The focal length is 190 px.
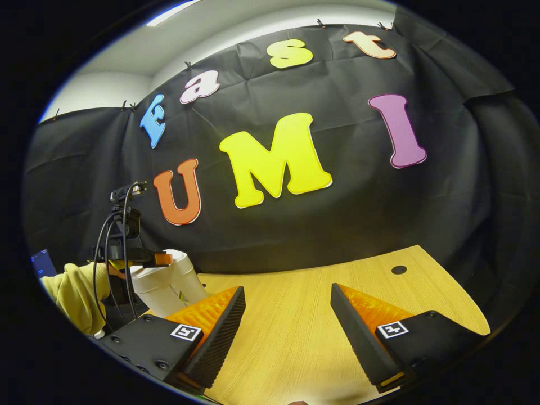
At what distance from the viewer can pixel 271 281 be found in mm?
657

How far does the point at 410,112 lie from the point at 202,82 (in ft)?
3.233

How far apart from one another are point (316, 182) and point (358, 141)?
0.225 m

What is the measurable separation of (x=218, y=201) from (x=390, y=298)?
2.383ft

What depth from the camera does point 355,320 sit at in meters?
0.075

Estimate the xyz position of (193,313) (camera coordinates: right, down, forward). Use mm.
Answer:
(-55, 84, 93)

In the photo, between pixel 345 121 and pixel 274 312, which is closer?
pixel 274 312

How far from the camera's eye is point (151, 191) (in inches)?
34.52

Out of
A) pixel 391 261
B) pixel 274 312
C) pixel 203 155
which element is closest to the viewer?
pixel 274 312

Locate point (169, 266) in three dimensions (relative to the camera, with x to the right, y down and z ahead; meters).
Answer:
(-0.255, 0.175, 0.371)

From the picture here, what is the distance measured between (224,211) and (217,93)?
63.6 centimetres

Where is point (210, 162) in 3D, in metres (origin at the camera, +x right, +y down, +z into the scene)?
(-0.251, -0.189, 0.714)

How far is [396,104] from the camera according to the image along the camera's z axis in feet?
1.508

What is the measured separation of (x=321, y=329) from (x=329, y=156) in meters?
0.596

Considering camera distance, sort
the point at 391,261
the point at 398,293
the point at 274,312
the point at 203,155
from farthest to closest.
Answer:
the point at 203,155 → the point at 391,261 → the point at 274,312 → the point at 398,293

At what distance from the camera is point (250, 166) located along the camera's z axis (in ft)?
2.136

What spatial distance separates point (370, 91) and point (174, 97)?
3.270 ft

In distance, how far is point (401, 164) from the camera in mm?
500

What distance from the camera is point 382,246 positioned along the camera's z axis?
1.930ft

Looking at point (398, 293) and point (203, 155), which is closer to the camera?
point (398, 293)

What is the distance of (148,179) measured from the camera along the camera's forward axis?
87.4 cm

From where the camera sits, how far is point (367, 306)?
8.8 cm

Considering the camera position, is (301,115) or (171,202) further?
(171,202)
